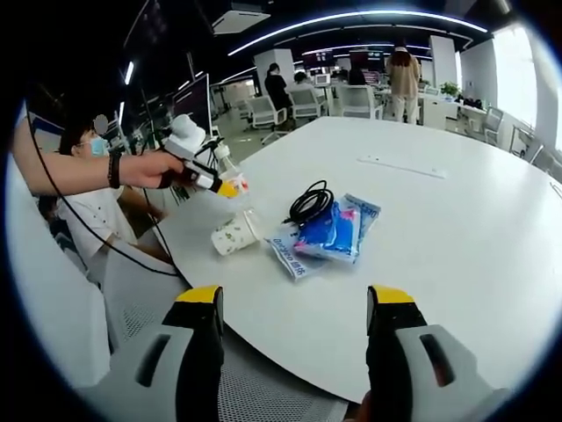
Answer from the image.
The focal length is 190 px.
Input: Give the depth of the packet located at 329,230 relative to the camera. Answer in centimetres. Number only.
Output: 30.6
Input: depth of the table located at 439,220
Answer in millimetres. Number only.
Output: 300
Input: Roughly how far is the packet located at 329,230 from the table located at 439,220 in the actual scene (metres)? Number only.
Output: 0.251
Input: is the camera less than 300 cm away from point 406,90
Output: Yes
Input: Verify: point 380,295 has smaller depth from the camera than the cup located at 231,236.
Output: Yes
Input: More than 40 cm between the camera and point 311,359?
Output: No
